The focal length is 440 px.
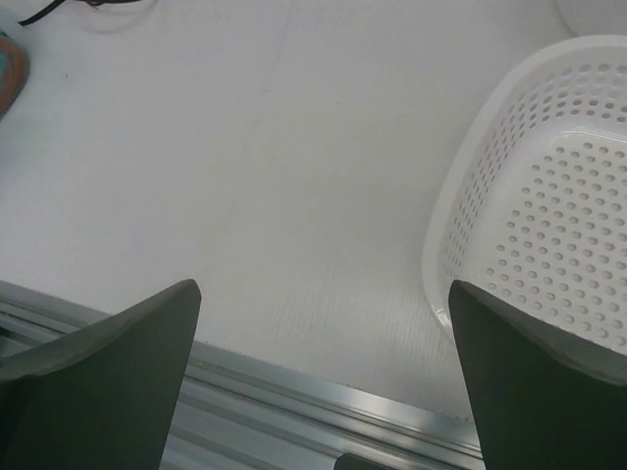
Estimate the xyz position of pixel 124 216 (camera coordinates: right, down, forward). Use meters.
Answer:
(-0.207, -0.020, 0.487)

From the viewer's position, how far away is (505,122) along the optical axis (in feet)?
1.053

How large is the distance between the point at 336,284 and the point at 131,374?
0.983 feet

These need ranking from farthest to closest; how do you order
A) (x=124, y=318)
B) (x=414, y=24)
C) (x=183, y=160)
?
(x=183, y=160)
(x=414, y=24)
(x=124, y=318)

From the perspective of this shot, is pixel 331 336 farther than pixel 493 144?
Yes

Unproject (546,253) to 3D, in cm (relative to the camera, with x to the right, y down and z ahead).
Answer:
(18.4, 1.5, 34.2)

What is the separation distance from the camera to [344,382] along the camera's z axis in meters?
0.370

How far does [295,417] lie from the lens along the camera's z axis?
1.228 feet

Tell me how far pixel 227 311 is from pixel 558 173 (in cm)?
31.4

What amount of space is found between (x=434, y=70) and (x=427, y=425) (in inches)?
12.42

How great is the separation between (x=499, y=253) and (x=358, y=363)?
0.483 feet

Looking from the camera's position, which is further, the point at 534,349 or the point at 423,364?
the point at 423,364

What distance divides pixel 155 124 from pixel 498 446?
494 millimetres

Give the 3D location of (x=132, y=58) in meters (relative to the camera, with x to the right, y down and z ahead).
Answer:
(-0.222, -0.218, 0.547)

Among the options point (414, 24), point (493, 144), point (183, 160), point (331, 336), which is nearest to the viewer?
point (493, 144)

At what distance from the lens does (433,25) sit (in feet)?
1.405

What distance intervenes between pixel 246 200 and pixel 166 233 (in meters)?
0.095

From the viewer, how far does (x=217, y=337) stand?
416mm

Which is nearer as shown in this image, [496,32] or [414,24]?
[496,32]

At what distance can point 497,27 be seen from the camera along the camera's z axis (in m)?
0.407

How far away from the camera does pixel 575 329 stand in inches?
12.68

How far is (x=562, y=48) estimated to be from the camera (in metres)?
0.297

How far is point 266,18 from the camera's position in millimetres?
496
